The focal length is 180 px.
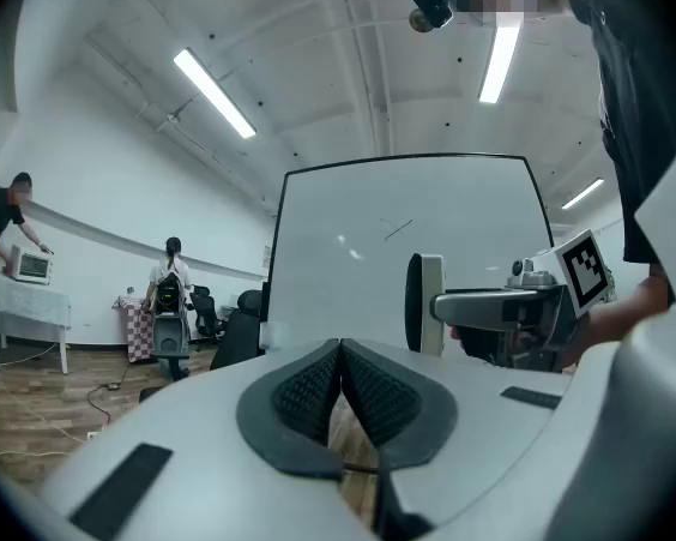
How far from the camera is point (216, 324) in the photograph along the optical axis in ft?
9.703

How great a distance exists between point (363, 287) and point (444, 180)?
1.830ft

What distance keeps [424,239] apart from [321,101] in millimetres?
2394

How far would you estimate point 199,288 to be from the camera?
2.615 meters

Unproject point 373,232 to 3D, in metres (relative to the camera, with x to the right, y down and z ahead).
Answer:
(0.139, -0.150, 0.691)

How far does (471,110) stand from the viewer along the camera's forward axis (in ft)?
5.527

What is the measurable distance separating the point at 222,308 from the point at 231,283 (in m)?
0.558

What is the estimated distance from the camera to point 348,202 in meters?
0.744

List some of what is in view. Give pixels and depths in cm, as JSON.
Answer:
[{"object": "whiteboard", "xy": [405, 232], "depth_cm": 65.5}]

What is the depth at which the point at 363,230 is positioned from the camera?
27.64 inches

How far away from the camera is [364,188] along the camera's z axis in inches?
28.86

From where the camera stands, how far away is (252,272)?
397.2cm

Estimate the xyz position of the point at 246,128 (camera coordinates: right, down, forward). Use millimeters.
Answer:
(-1019, -1552, 1520)

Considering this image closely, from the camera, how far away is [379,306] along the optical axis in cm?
63.9

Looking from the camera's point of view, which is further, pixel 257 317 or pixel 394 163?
pixel 257 317

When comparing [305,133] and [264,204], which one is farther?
[264,204]

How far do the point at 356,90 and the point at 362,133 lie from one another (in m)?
0.698

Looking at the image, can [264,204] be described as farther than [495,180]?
Yes
